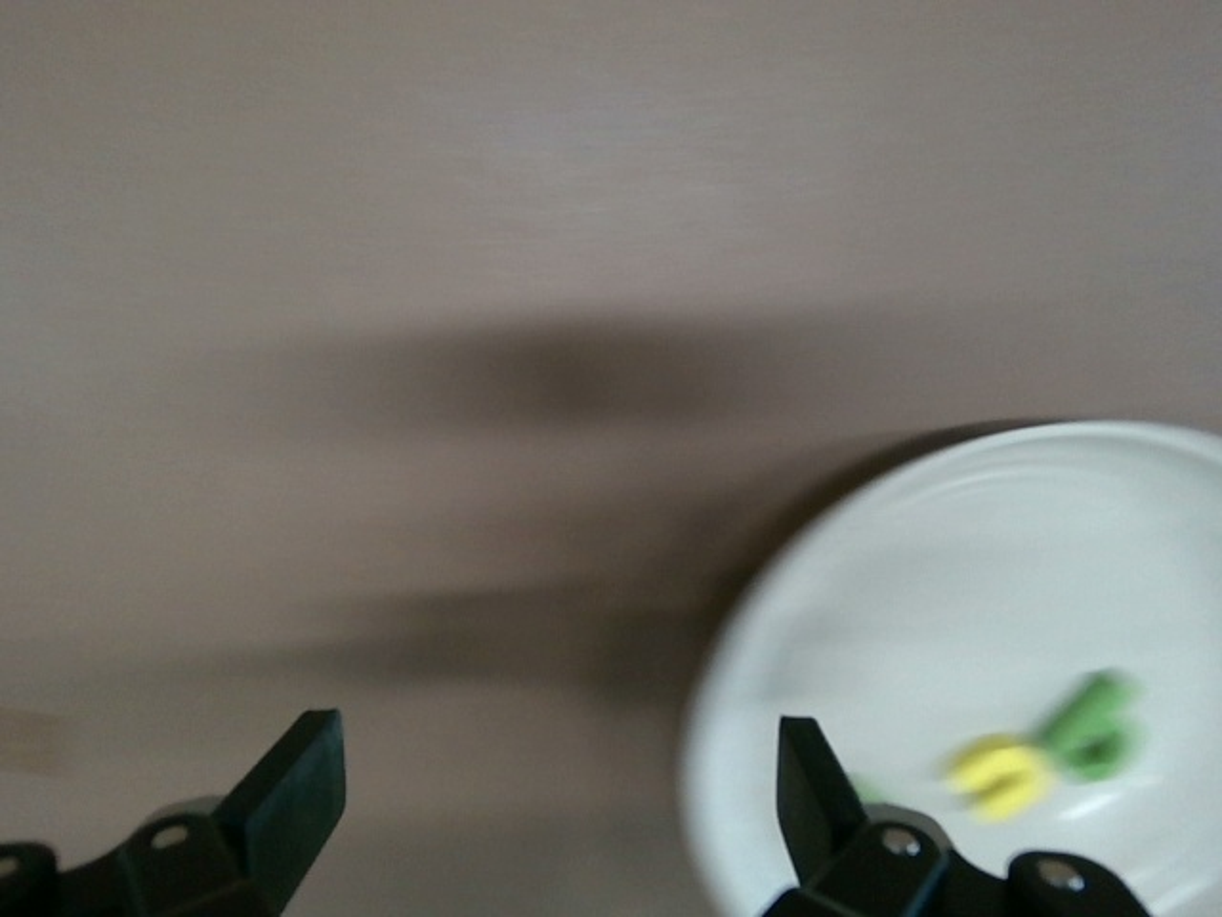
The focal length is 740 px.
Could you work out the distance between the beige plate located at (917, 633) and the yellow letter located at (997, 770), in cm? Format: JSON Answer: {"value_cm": 5.1}
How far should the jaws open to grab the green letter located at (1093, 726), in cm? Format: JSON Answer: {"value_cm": 3.3}
